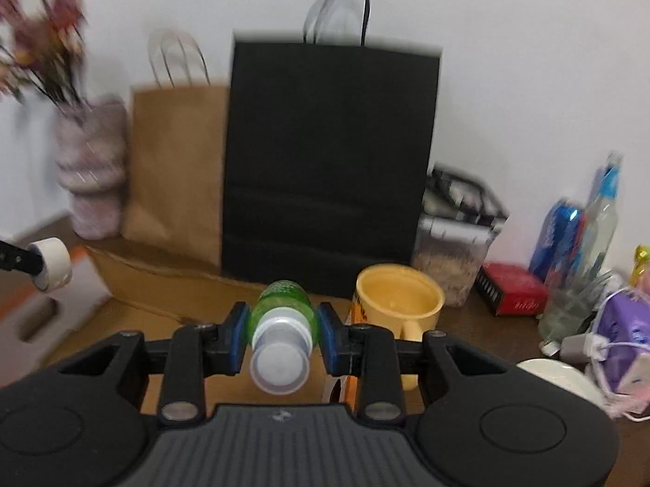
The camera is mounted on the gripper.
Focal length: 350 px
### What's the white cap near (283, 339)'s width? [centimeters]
The estimated width of the white cap near (283, 339) is 2.0 centimeters.

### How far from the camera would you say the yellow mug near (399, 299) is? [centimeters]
The range from the camera to the yellow mug near (399, 299) is 37.1 centimeters.

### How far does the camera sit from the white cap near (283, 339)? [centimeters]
From the viewpoint of this photo, the white cap near (283, 339) is 11.2 centimeters away.

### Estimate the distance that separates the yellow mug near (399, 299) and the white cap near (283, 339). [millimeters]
As the crow flies, the yellow mug near (399, 299) to the white cap near (283, 339) is 293 millimeters.

